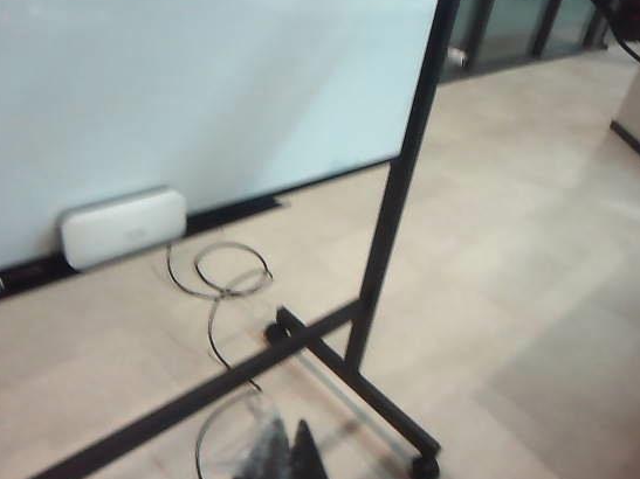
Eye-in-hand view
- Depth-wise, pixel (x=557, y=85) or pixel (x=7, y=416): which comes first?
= pixel (x=7, y=416)
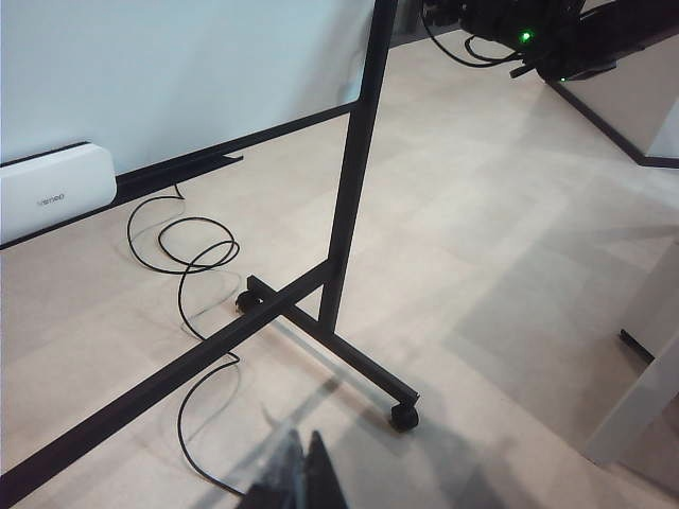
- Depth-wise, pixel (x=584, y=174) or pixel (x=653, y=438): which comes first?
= pixel (x=653, y=438)
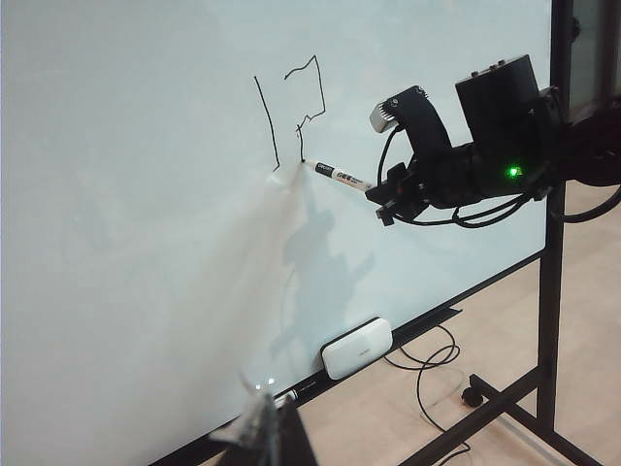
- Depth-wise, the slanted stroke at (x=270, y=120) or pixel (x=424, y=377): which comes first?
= slanted stroke at (x=270, y=120)
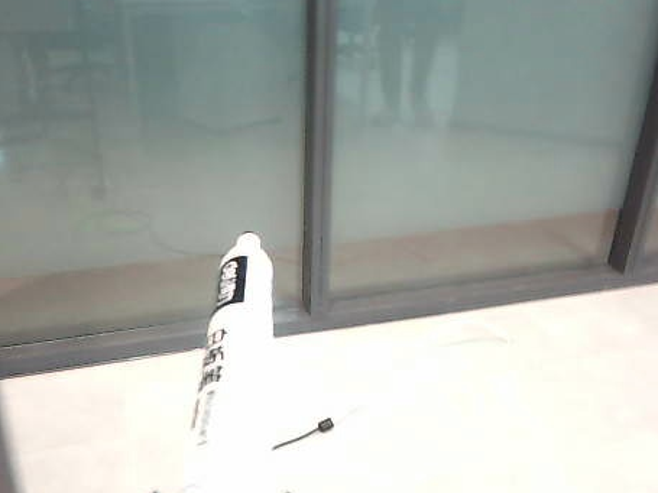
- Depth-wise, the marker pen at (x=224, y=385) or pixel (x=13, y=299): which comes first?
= marker pen at (x=224, y=385)
